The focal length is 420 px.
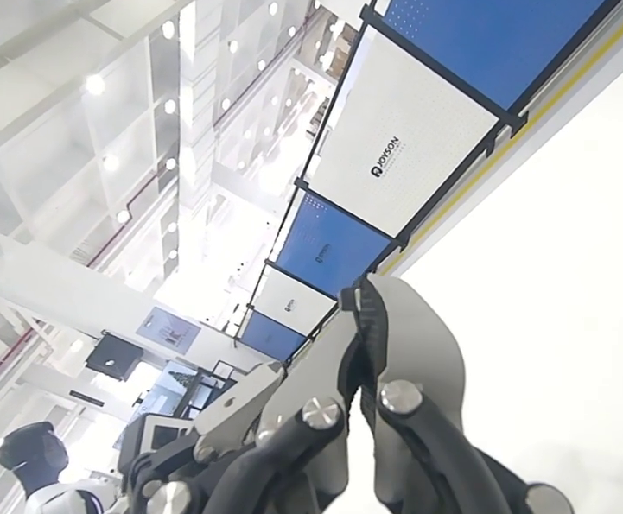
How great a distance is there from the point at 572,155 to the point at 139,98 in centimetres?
611.3

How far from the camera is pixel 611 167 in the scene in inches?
12.21

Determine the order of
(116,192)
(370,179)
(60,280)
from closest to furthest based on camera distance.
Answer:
1. (370,179)
2. (60,280)
3. (116,192)

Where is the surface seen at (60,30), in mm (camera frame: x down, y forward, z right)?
(-2147, 4517, -2355)

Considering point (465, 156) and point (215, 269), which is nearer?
point (465, 156)

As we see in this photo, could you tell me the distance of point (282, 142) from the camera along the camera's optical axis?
22.076ft

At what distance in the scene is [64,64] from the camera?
4.403m

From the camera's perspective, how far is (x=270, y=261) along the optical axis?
408.8 cm

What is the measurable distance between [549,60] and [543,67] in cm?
4.0

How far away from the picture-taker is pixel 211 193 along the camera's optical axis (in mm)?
6732

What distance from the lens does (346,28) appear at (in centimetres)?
668.8

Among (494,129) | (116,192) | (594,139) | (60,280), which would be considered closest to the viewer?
(594,139)

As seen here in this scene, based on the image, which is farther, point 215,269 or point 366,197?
point 215,269

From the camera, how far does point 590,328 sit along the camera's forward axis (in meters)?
0.240

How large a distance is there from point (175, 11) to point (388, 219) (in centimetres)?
359.7

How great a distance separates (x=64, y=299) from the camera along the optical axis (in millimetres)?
4320

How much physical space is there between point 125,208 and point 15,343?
7.606ft

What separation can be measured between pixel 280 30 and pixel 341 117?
4965 mm

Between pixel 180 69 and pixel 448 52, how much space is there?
4.767m

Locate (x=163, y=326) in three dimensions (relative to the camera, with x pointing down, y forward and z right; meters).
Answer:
(0.789, 4.514, -1.555)

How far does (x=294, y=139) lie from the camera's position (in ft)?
22.137

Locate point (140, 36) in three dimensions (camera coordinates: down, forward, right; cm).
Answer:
(-225.6, 474.1, -170.4)

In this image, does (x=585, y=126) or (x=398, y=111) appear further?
(x=398, y=111)
